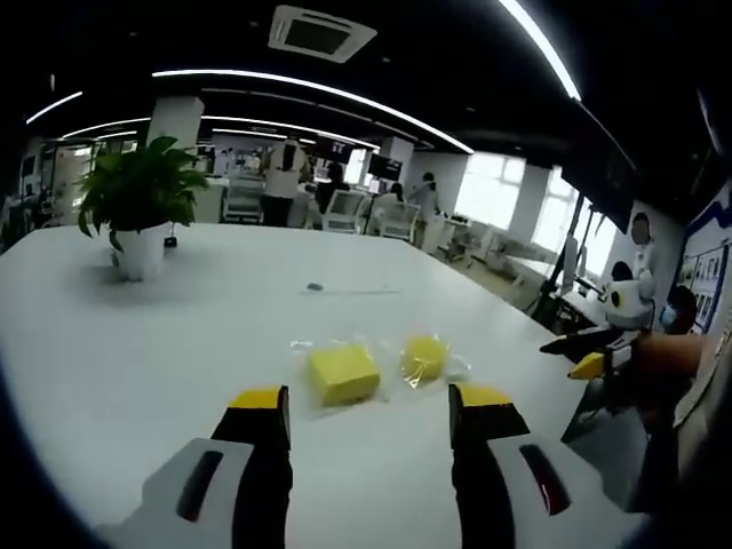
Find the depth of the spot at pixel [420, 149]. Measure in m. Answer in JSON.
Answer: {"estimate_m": 6.6}
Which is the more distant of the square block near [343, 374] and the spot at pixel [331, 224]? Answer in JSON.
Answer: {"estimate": "spot at pixel [331, 224]"}
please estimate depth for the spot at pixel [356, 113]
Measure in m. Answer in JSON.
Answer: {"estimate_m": 4.9}
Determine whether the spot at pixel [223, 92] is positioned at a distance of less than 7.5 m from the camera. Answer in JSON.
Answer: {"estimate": true}
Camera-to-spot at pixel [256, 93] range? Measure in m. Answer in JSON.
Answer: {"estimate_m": 3.6}
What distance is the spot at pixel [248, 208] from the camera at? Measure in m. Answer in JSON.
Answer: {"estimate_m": 2.7}
